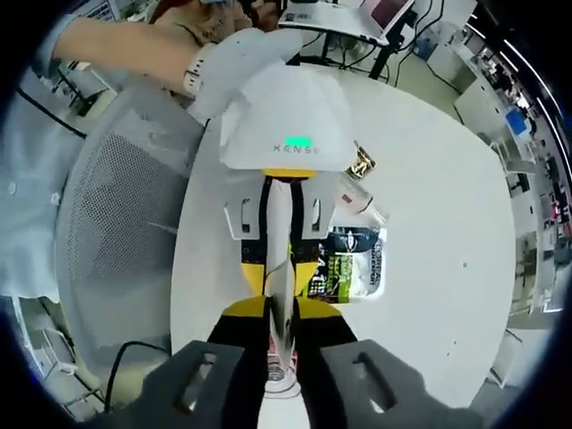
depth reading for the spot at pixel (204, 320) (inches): 9.1
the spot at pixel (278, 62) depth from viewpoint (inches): 2.4
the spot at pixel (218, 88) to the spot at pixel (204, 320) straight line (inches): 11.2
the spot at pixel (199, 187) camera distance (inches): 11.0
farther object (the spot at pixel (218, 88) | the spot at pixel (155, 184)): spot at pixel (155, 184)
